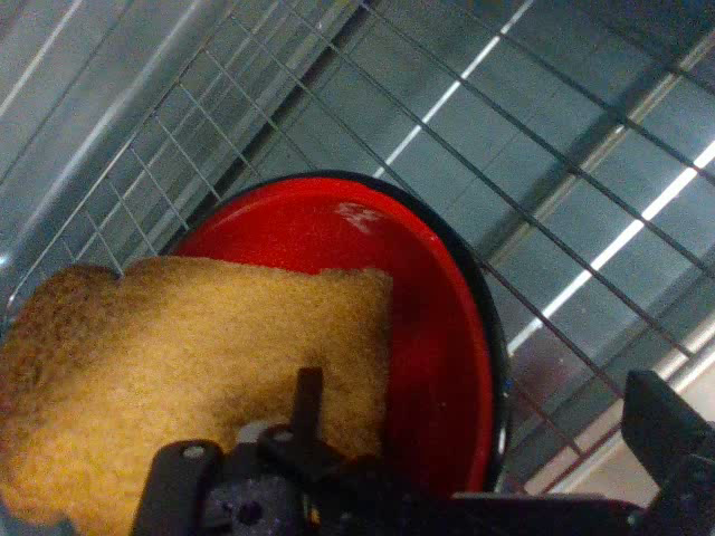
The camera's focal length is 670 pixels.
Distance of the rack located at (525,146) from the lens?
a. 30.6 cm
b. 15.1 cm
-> a
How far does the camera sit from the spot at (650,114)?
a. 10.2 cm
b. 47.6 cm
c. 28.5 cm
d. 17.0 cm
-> c
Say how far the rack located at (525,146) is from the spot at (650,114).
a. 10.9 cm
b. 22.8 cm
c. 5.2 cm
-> c
